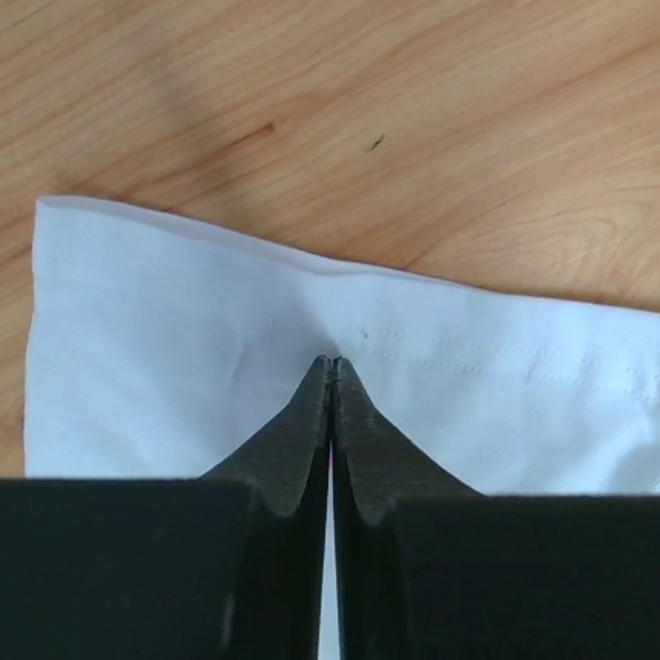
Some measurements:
Relative to my fingers, the white cloth at pixel column 180, row 329 is on my left.
Only counting the approach direction, the white cloth at pixel column 180, row 329 is forward of the fingertip plane by nine millimetres.
